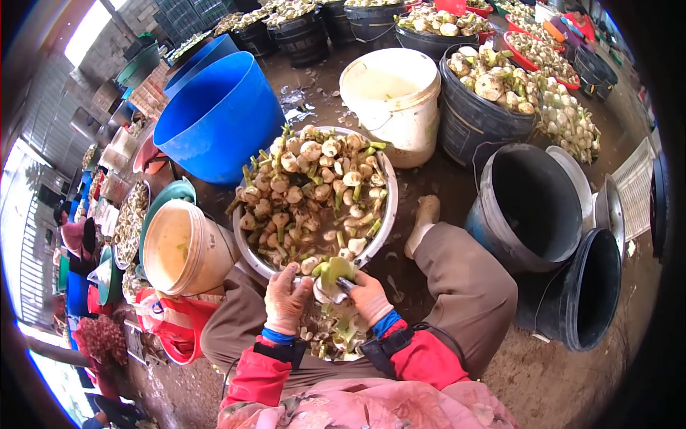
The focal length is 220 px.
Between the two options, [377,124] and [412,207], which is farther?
[412,207]

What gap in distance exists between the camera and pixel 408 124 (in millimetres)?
587

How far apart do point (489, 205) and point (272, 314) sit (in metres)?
0.495

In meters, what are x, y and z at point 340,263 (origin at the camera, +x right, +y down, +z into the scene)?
(0.013, 0.108, 0.425)

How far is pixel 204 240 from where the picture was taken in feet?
1.782

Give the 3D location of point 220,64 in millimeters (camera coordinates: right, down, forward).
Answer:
(-600, -764, 854)

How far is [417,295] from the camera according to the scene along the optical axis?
64.8cm

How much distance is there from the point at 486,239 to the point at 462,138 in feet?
1.222

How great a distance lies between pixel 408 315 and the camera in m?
0.597

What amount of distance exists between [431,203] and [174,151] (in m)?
0.976

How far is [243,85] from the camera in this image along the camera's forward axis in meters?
0.645

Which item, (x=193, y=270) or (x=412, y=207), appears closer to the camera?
(x=193, y=270)

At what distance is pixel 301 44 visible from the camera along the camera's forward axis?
1.111 meters

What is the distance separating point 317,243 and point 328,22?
5.690 feet

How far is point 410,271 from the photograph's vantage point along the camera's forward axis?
702 mm

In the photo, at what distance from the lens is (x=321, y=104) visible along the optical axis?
1112 mm

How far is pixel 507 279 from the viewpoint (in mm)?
269

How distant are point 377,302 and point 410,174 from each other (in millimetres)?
603

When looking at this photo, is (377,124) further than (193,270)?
Yes

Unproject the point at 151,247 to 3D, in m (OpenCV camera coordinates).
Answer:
(-0.667, 0.139, 0.585)

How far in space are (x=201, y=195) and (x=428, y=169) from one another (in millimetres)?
1185
